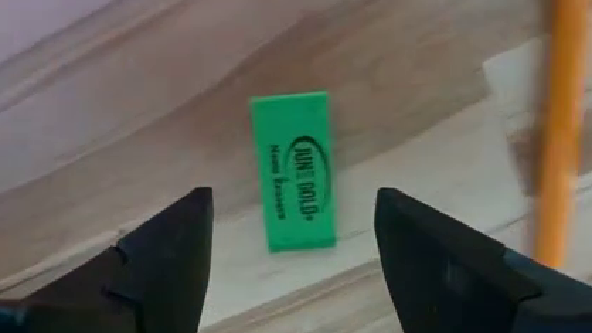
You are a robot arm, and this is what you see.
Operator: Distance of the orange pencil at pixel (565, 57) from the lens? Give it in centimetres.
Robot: 11.9
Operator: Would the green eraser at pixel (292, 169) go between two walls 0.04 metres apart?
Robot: Yes.
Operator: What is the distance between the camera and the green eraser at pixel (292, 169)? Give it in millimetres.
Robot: 130
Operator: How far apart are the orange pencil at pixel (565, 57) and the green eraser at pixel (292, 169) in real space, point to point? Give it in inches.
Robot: 3.1
